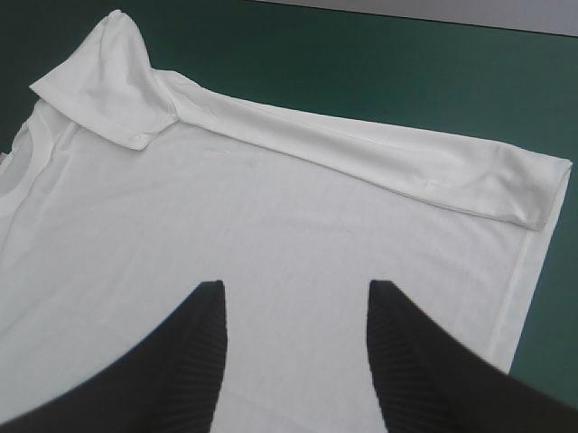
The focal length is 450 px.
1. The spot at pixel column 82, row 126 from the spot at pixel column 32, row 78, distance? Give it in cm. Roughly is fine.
Roughly 15 centimetres in a straight line.
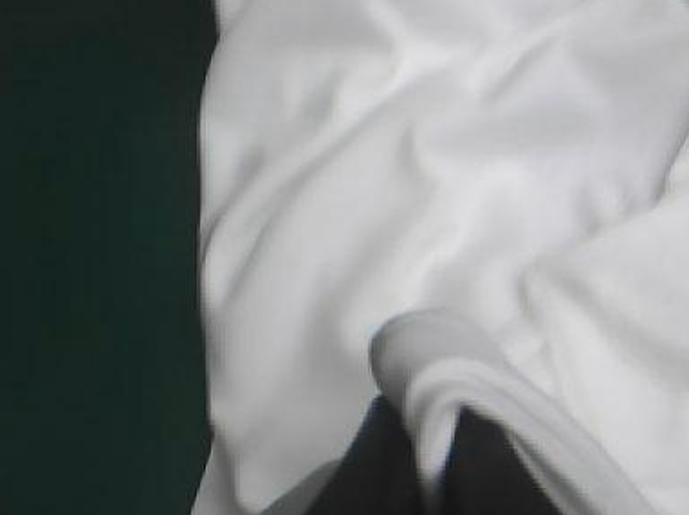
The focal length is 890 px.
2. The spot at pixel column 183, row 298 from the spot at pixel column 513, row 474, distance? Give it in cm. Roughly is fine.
Roughly 27 centimetres in a straight line.
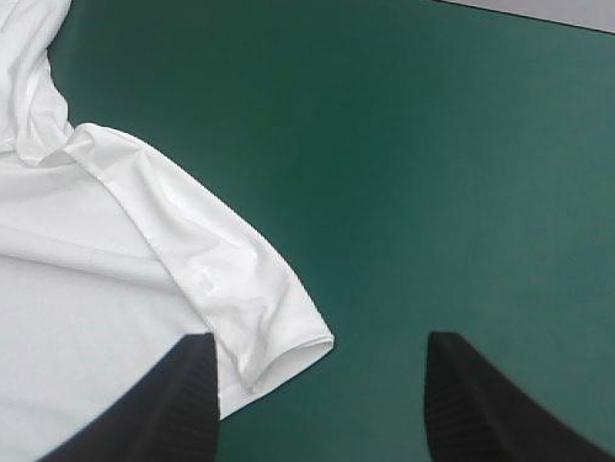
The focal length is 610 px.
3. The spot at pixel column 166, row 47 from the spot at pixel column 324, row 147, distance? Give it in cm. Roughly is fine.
Roughly 21 centimetres in a straight line.
